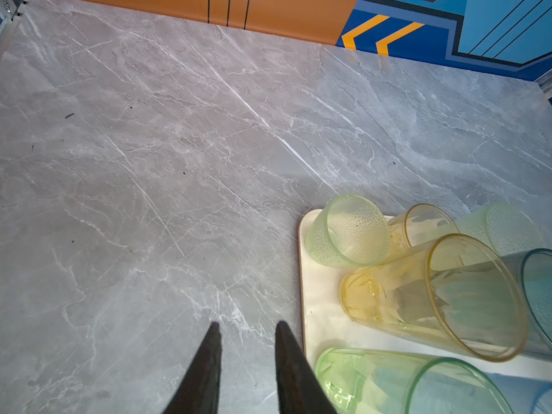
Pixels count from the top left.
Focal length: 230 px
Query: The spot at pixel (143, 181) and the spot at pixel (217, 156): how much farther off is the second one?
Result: That's about 4.4 cm.
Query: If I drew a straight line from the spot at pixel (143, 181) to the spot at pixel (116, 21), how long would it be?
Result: The distance is about 29.4 cm.
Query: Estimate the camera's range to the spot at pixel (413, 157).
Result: 44.0 cm or so.
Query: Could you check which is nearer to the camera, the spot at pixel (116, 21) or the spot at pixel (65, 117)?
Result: Should be the spot at pixel (65, 117).
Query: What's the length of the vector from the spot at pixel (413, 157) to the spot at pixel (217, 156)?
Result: Looks like 34.4 cm.
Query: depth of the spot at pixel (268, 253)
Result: It's 30.3 cm away.
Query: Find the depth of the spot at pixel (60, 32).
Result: 32.6 cm from the camera.
